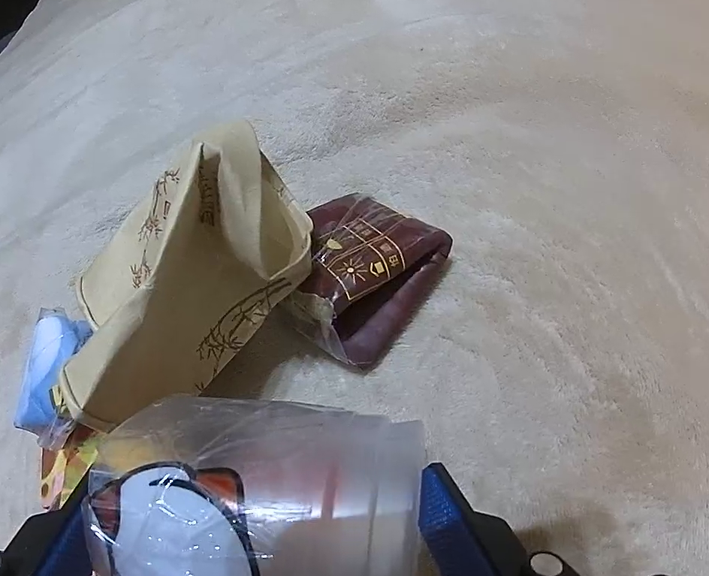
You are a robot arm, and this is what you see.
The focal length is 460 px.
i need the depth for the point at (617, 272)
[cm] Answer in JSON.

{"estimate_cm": 14.7}

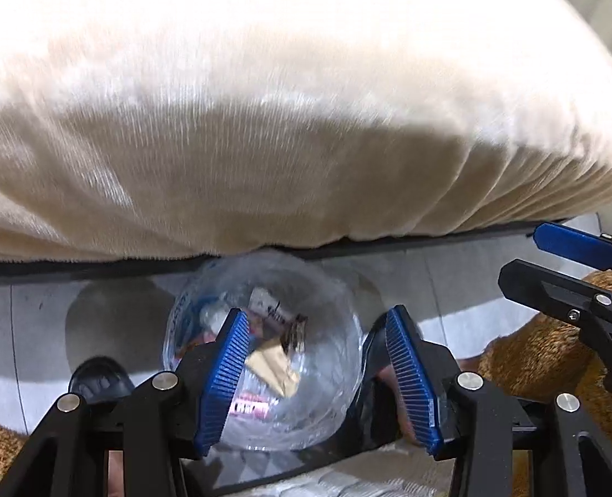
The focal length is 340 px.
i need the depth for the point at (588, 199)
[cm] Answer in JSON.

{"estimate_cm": 32.7}

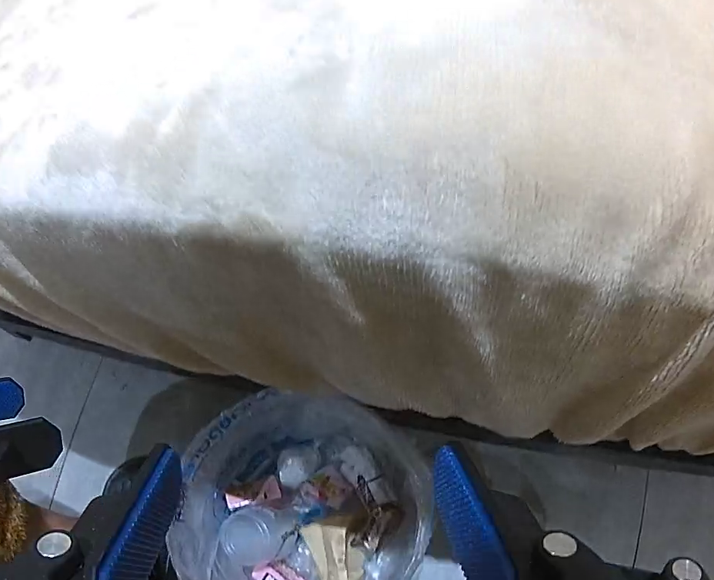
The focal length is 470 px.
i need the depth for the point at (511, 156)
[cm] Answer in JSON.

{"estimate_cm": 12.6}

